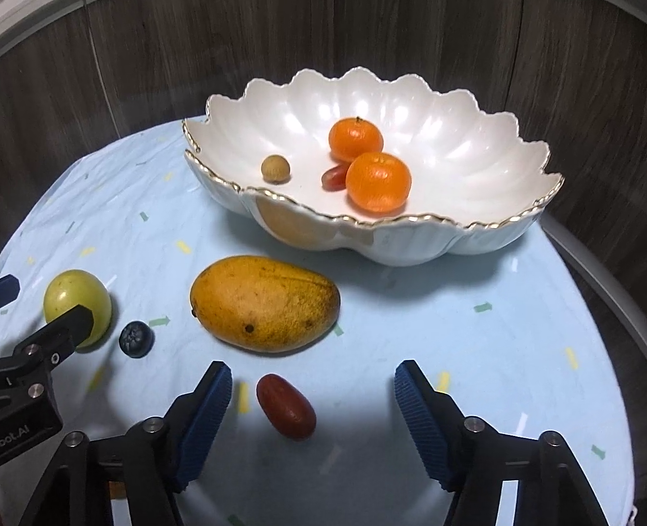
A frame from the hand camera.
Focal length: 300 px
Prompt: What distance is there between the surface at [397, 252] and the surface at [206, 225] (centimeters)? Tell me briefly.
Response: The real-world distance between the surface at [397, 252] and the surface at [206, 225] is approximately 14.8cm.

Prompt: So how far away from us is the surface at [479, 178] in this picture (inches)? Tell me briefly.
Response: The surface at [479, 178] appears at a camera distance of 9.1in.

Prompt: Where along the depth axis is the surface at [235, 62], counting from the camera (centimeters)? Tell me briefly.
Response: The surface at [235, 62] sits 43.2cm from the camera.

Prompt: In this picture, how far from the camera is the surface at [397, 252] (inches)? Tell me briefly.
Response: From the viewpoint of this photo, the surface at [397, 252] is 5.1in away.

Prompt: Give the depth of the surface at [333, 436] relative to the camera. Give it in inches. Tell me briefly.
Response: The surface at [333, 436] lies at roughly 4.5in from the camera.

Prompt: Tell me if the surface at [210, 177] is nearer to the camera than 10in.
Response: Yes.

